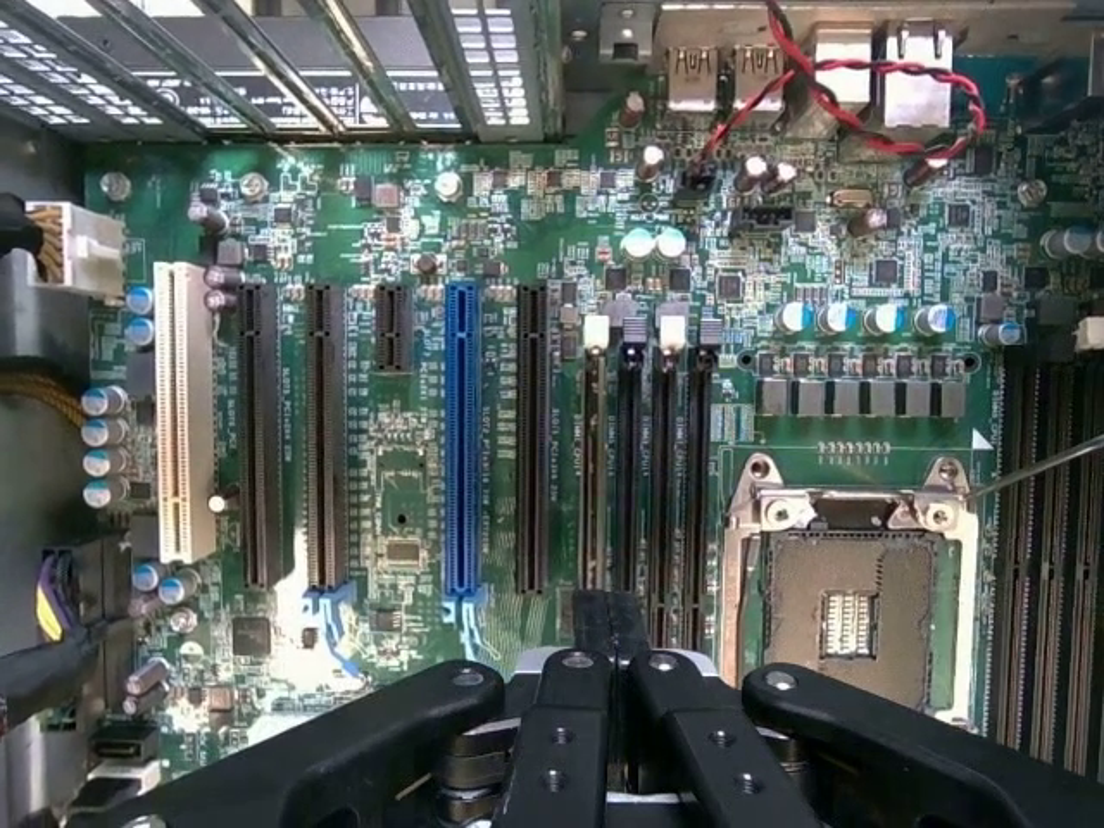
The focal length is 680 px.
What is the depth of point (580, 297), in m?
0.202
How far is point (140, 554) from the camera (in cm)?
20.5
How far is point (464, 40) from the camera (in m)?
0.140
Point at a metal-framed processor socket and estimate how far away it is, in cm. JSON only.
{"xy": [856, 606], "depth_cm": 20.4}
